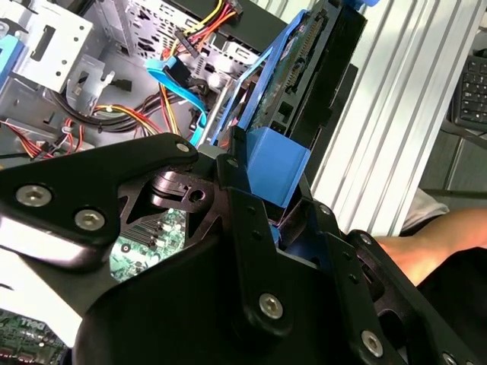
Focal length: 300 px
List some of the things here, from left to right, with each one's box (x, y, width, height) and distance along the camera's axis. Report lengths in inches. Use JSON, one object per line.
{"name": "green circuit board", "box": [0, 209, 186, 156], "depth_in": 13.8}
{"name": "green circuit board", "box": [249, 15, 77, 119], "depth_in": 5.6}
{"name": "black computer keyboard", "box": [452, 56, 35, 76], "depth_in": 25.0}

